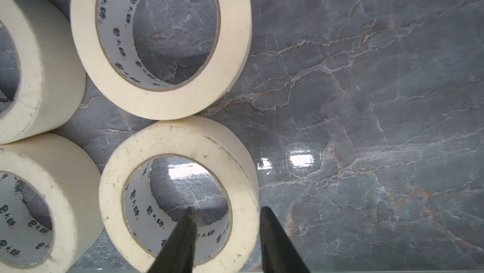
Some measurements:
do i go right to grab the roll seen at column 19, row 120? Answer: no
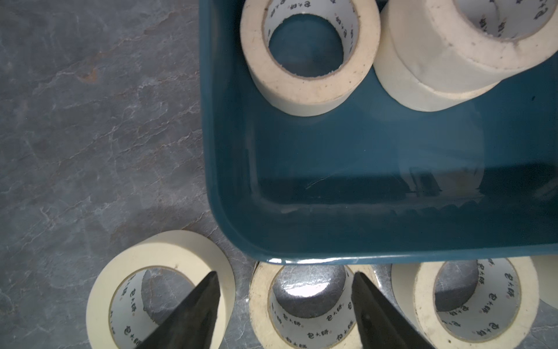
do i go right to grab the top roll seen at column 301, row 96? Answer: yes
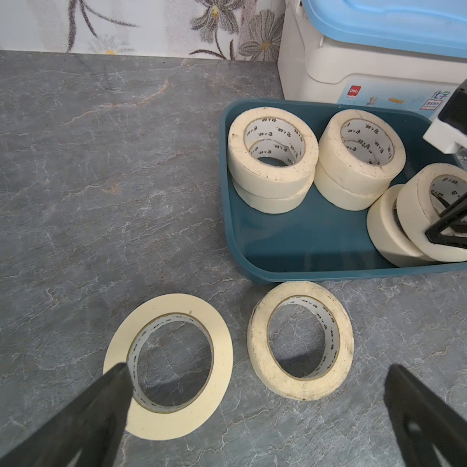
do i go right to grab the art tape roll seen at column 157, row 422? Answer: no
